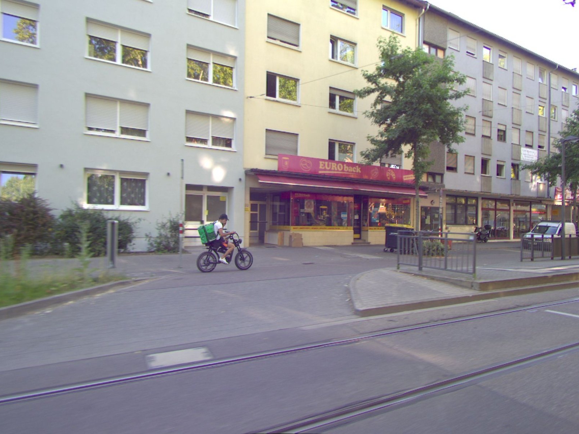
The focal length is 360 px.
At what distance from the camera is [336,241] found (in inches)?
793

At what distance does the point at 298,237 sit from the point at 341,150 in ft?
22.8

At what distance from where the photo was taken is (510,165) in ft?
107

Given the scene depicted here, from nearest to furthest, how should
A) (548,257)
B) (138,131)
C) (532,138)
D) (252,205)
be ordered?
(548,257) < (138,131) < (252,205) < (532,138)

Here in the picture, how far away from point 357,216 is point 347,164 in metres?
3.59

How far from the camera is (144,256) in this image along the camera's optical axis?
40.0 ft

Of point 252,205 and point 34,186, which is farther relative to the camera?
point 252,205

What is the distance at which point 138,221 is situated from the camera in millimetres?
14723

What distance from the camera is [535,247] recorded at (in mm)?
13277

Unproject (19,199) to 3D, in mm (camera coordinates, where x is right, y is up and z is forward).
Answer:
(-8950, 566, 11692)

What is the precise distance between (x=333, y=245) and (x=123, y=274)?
39.7 feet

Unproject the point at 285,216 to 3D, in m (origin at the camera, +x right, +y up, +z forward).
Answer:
(-0.25, 0.05, 20.35)

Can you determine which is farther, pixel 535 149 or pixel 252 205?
pixel 535 149

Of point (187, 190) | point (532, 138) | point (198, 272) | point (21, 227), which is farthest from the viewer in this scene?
point (532, 138)

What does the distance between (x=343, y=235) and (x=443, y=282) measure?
1276 cm

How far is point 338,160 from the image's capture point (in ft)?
62.9

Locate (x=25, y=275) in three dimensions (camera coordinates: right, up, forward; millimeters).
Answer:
(-4889, -1032, 6535)

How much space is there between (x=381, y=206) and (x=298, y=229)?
8.87 meters

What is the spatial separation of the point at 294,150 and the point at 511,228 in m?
25.9

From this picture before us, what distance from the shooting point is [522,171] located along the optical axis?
98.9 feet

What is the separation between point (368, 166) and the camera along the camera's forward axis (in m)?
20.4

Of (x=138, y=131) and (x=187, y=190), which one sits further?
(x=187, y=190)

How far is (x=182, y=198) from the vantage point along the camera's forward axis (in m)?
15.5
